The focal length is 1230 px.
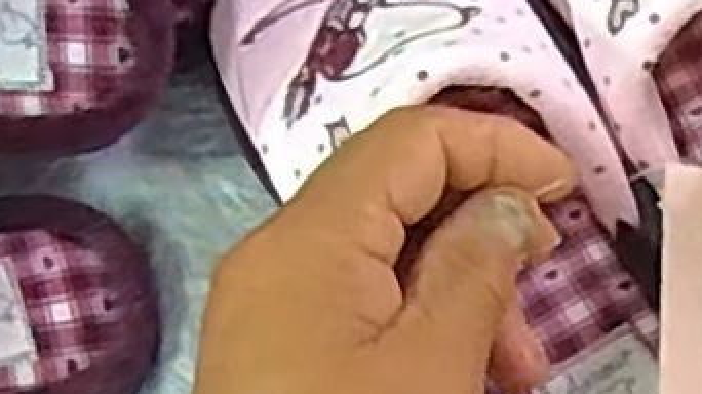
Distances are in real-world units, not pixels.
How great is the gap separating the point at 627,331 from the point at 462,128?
9.6cm

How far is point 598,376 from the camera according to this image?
0.34 m

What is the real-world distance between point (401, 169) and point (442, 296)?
30mm

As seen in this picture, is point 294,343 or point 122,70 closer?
point 294,343

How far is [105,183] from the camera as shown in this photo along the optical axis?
42.0 centimetres

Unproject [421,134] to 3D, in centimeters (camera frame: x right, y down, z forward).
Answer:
(1.6, -1.4, 28.0)

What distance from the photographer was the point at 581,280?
0.35 m

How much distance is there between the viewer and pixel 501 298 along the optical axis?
27.7cm

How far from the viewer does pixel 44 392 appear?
14.58 inches

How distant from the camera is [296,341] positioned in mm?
255

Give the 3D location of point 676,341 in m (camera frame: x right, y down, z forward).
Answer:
(0.090, 0.040, 0.331)

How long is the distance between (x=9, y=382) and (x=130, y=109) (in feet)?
0.29

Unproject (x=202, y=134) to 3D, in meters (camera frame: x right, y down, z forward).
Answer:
(-0.050, -0.021, 0.427)

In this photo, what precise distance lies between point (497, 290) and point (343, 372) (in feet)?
0.15

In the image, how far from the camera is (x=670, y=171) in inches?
14.09

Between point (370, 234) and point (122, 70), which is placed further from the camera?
point (122, 70)

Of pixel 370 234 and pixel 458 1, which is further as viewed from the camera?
pixel 458 1

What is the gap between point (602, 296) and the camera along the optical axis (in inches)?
13.88

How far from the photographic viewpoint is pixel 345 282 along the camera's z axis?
26.0 centimetres

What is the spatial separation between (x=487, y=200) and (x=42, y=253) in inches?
6.22

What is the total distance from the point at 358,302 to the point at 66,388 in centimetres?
14.6
